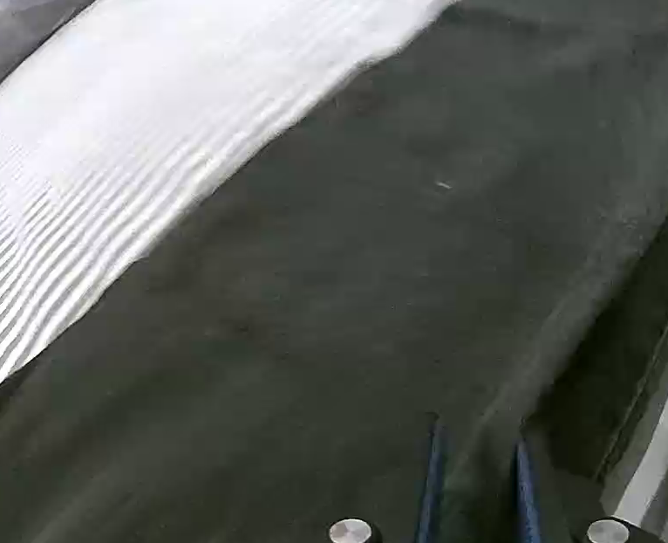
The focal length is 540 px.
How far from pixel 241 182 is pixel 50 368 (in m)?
0.125

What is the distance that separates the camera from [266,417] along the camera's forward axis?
161mm

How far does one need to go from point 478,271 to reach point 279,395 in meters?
0.073

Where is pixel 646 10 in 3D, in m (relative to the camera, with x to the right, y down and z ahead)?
(0.154, -0.141, 0.220)

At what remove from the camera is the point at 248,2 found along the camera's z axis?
0.430m

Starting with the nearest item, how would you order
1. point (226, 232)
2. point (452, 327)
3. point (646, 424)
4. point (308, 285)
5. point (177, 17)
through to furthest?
point (646, 424) < point (452, 327) < point (308, 285) < point (226, 232) < point (177, 17)

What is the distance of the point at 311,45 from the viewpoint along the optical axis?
1.050 feet

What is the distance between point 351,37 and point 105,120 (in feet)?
0.694

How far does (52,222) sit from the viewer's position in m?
0.324

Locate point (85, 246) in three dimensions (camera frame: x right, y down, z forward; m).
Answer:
(-0.144, -0.014, 0.284)

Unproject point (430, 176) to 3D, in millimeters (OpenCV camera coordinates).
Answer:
(36, -36, 198)

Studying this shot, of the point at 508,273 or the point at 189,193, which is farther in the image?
the point at 189,193

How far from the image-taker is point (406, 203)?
0.194 meters

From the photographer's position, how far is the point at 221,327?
0.191 m

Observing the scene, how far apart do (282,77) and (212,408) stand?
209 millimetres

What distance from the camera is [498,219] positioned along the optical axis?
0.172m

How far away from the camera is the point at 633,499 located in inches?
4.28

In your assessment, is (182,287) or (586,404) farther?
(182,287)

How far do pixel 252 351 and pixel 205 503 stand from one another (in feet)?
0.174

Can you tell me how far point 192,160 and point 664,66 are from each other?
0.243m

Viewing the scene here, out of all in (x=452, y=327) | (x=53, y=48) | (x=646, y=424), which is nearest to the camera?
(x=646, y=424)

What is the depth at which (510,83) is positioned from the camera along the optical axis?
0.218 meters

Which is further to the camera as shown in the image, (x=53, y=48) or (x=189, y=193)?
(x=53, y=48)
